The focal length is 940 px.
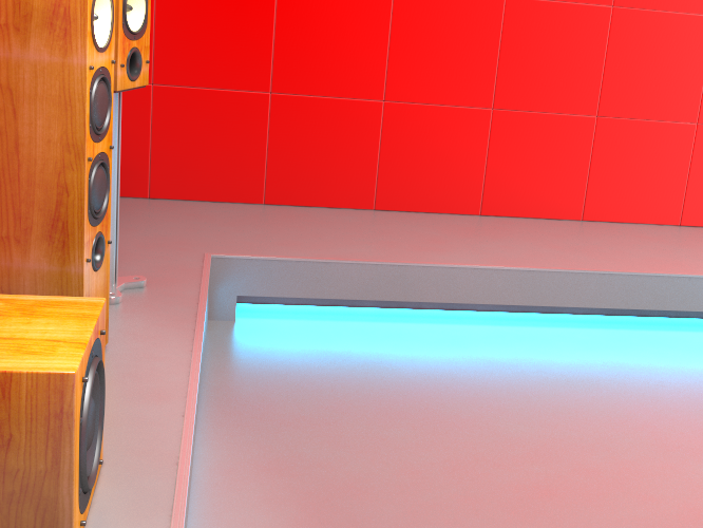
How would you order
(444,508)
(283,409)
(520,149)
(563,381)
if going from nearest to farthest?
(444,508), (283,409), (563,381), (520,149)

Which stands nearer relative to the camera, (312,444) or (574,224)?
(312,444)

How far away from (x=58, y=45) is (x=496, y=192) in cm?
256

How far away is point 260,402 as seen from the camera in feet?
9.43

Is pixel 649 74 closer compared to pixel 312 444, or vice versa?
pixel 312 444

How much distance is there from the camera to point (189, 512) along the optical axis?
229cm

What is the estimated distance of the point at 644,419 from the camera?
2.96 m

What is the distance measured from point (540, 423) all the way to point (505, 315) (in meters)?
0.96

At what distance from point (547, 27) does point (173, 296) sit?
7.06 feet

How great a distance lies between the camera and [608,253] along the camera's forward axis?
387 cm

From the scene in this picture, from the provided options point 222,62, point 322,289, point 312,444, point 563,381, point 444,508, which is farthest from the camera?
point 222,62

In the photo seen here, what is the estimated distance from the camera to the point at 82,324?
1.75 metres

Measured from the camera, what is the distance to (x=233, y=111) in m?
4.06

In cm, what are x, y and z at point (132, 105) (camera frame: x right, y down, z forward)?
(-93, -68, 400)

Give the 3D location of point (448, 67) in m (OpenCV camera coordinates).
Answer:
(0.43, -0.87, 4.10)

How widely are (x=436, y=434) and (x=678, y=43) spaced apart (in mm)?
2423

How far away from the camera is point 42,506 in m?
1.62

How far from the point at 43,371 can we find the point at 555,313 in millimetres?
2680

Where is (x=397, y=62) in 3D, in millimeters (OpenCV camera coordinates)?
(202, -885, 4072)

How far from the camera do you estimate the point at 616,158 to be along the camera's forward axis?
14.2ft

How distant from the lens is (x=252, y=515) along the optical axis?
2296 millimetres

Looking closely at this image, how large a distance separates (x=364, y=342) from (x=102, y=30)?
1.56 metres
